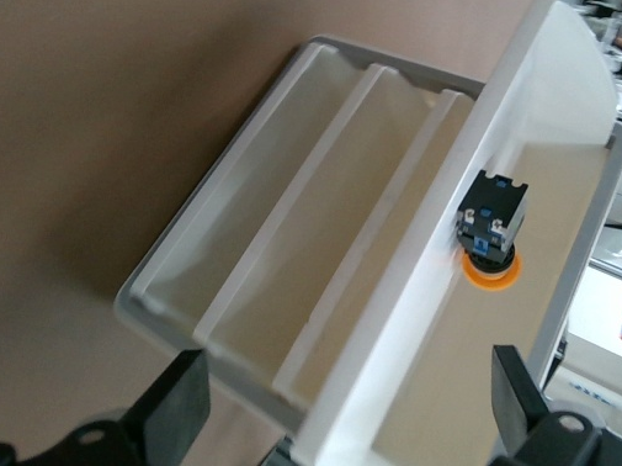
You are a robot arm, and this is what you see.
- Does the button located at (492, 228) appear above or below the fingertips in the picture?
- above
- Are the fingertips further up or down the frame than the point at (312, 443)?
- up
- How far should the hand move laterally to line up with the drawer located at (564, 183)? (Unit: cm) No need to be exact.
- right by 15 cm
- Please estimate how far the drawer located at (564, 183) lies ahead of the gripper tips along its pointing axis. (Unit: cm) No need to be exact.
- ~20 cm
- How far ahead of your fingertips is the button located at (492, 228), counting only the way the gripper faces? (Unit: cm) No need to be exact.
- ~10 cm
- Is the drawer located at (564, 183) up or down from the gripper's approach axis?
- up
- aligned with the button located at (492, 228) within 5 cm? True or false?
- false
